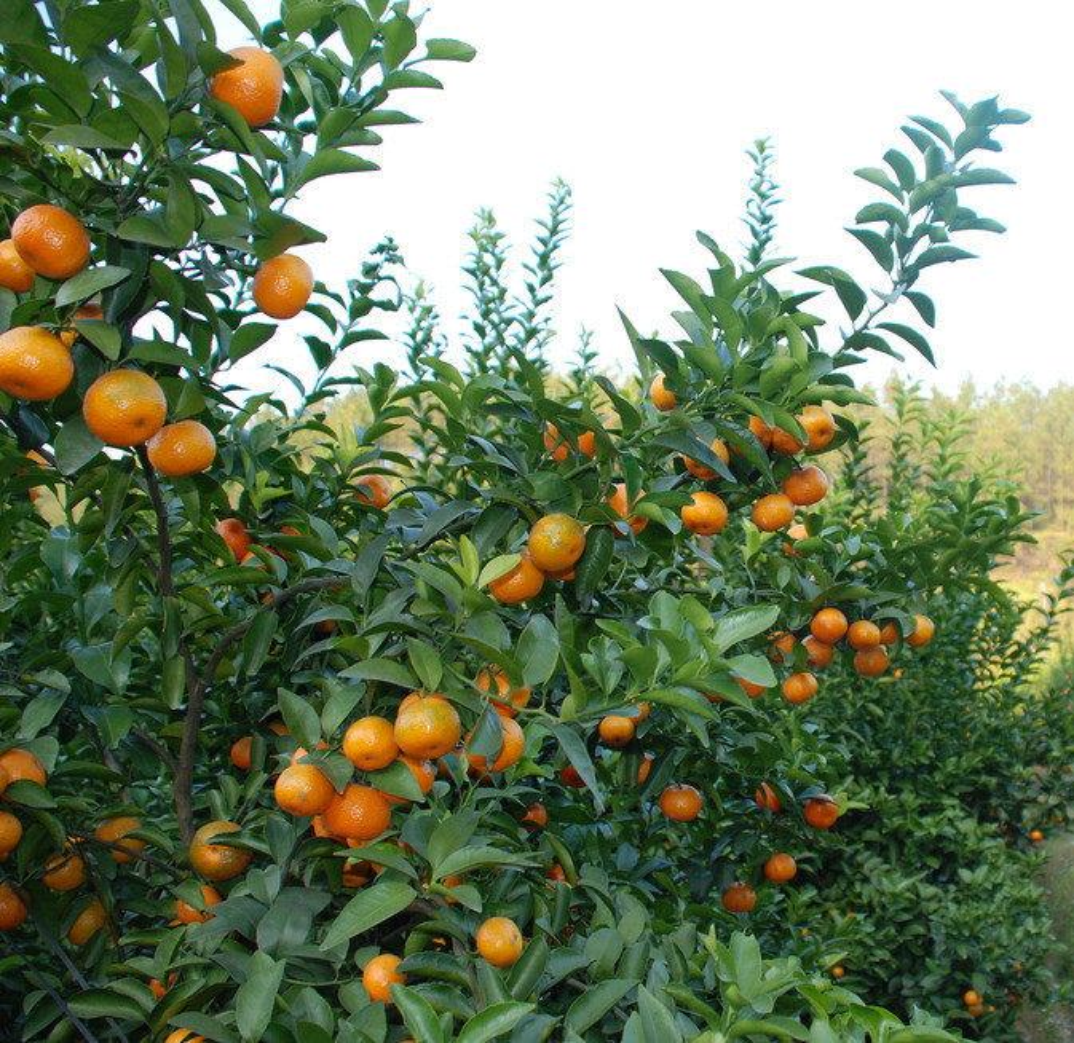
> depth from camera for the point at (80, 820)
116.2 centimeters
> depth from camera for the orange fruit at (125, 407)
94.8 centimeters
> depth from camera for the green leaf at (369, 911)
93.9 centimeters
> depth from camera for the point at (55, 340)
95.7 centimeters
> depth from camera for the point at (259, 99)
93.7 centimeters
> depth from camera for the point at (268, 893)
102.2 centimeters
